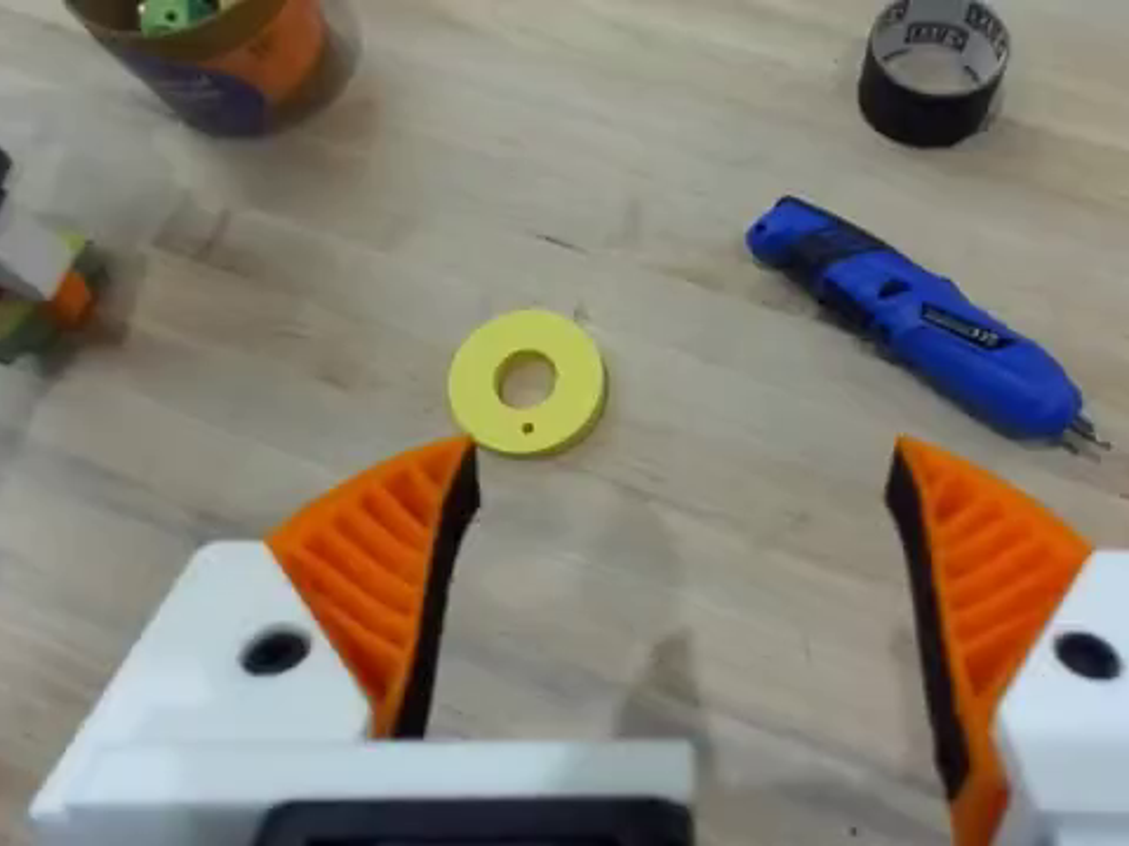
Please estimate the real-world length of the screwdriver at pixel [897, 304], taking its longest visible dimension. Roughly is fine.

~232 millimetres.

Please give distance of the yellow disc at pixel [537, 431] from the bucket at pixel [238, 69]. Roughly is fine.

~300 millimetres.

Compared to 170 millimetres, is the yellow disc at pixel [537, 431] wider? Reply YES or NO.

NO.

Would the screwdriver at pixel [897, 304] go between two walls 20 millimetres apart? Reply YES or NO.

NO.

